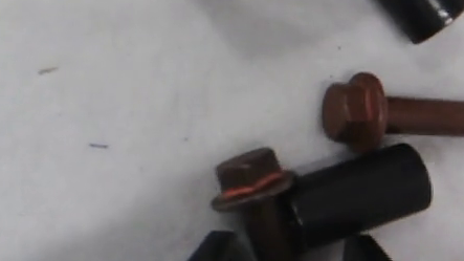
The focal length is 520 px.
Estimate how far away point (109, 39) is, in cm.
11.7
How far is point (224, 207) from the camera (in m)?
0.11
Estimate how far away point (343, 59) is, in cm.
13.2
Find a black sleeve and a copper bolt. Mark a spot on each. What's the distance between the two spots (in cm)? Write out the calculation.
Black sleeve: pixel (362, 197), depth ≈ 11.9 cm
Copper bolt: pixel (264, 218), depth ≈ 11.4 cm
Gap across the image ≈ 2.3 cm
Depth gap = 11.9 − 11.4 = 0.5 cm
Distance = √(gap across the image² + depth gap²) = √(2.3² + 0.5²) = 2.4 cm
